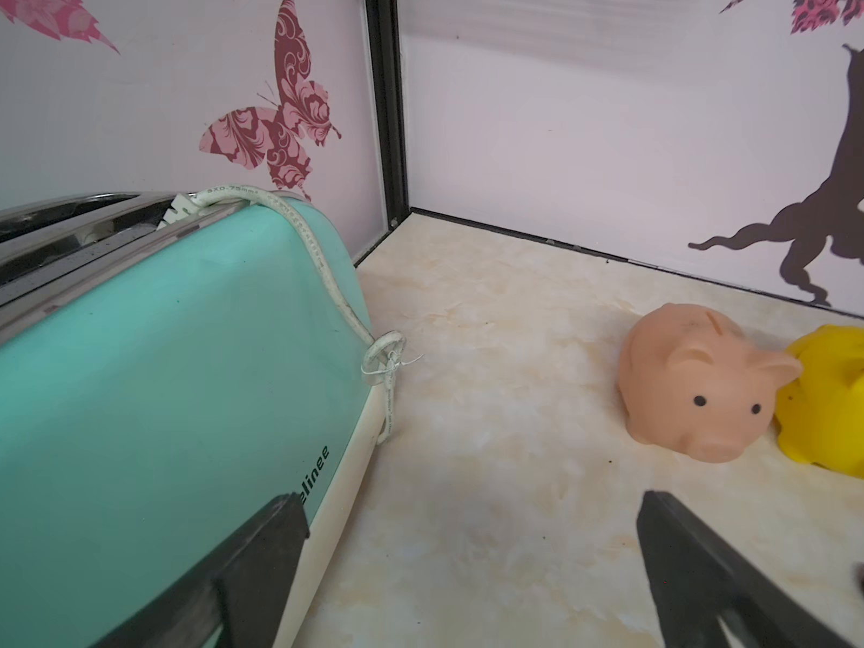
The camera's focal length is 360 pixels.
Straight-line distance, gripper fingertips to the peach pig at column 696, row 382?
8.7 in
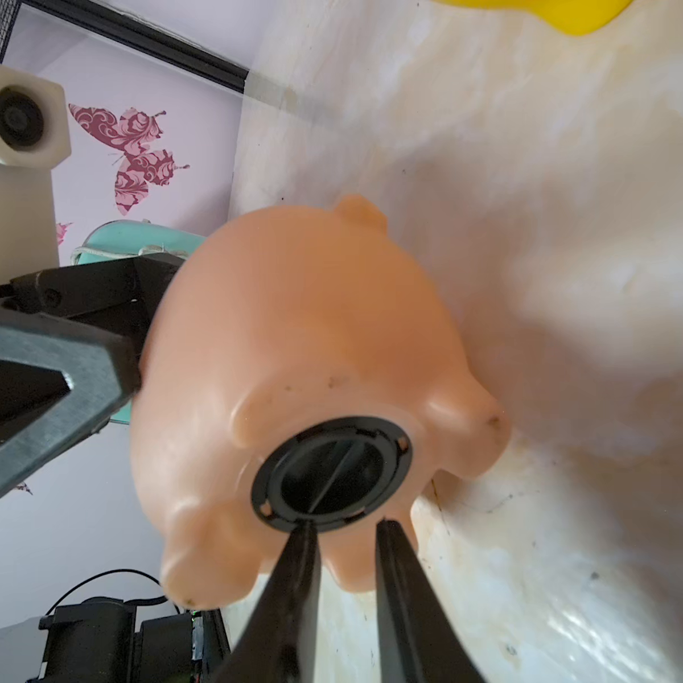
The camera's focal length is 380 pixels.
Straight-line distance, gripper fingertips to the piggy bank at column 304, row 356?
1.9 in
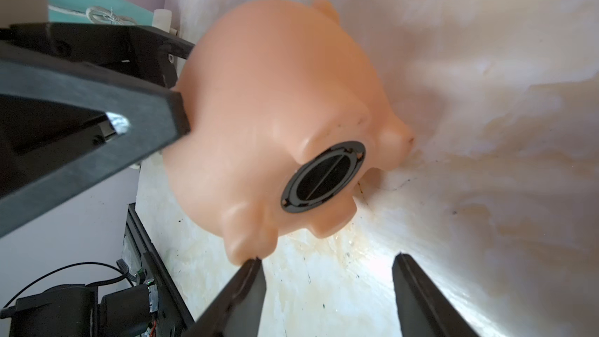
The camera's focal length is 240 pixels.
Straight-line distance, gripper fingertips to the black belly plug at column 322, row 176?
1.4 in
